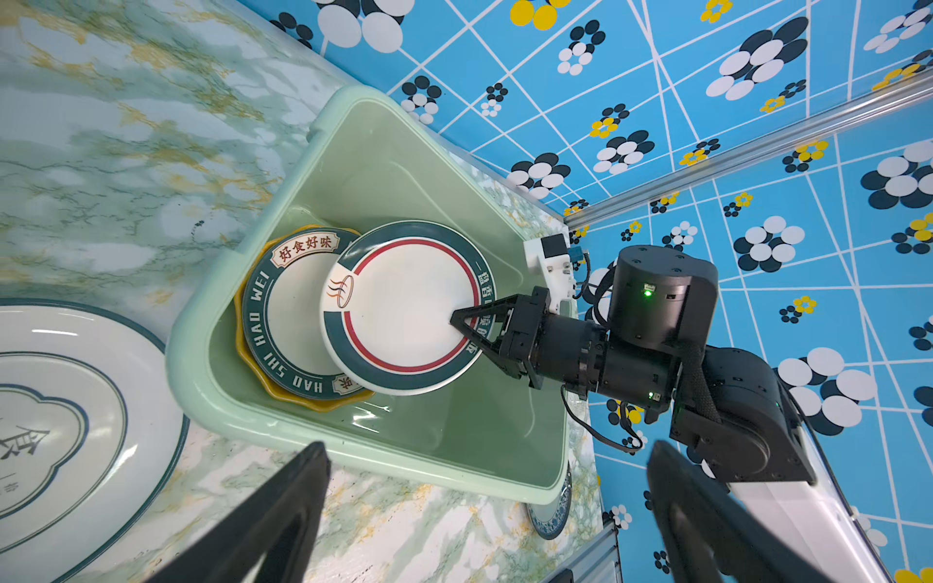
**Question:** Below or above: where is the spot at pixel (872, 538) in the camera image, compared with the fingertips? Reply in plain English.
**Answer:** In the camera image, the spot at pixel (872, 538) is below the fingertips.

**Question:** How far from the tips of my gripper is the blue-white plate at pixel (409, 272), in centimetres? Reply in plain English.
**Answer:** The Euclidean distance from the gripper fingertips to the blue-white plate at pixel (409, 272) is 26.7 centimetres.

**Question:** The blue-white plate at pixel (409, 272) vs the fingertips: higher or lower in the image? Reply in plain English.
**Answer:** In the image, the blue-white plate at pixel (409, 272) appears higher than the fingertips.

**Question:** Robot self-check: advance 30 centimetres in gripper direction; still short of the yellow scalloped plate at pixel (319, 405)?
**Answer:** No.

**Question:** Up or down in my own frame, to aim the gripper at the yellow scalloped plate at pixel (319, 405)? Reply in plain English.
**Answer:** In the gripper's own frame, pointing straight at the yellow scalloped plate at pixel (319, 405) requires the gripper to move down.

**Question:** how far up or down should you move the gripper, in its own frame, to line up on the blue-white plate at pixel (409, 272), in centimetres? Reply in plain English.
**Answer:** The up/down offset of the blue-white plate at pixel (409, 272) from the tool axis, in the tool frame, is 6.6 centimetres down.

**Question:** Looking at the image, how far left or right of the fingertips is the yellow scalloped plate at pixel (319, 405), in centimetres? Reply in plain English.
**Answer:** Seen from the wrist camera, the yellow scalloped plate at pixel (319, 405) is offset from the fingertips by 17.4 centimetres left.

